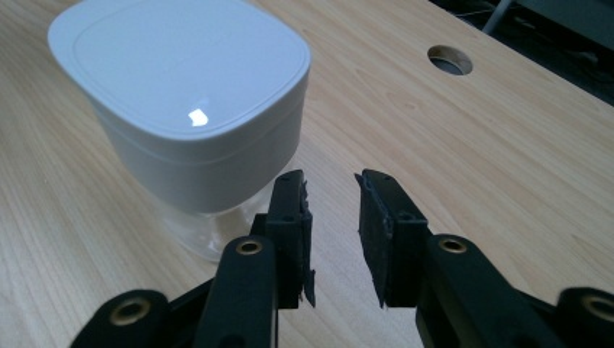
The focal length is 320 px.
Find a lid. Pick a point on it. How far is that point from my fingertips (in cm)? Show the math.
Where the fingertips would meet: at (331, 192), depth ≈ 11.2 cm
Lid: at (186, 64), depth ≈ 10.4 cm
Ahead = object depth - fingertip depth = 10.4 - 11.2 = -0.8 cm
Right of the fingertips ≈ -4.9 cm
Down from the fingertips ≈ -4.3 cm
Distance = √(ahead² + right² + down²) = √((-0.8)² + (-4.9)² + (-4.3)²) = 6.6 cm
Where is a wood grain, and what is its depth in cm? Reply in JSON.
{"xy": [491, 139], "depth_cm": 27.5}
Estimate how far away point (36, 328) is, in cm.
15.7
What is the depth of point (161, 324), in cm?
5.3
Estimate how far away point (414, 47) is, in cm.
33.9
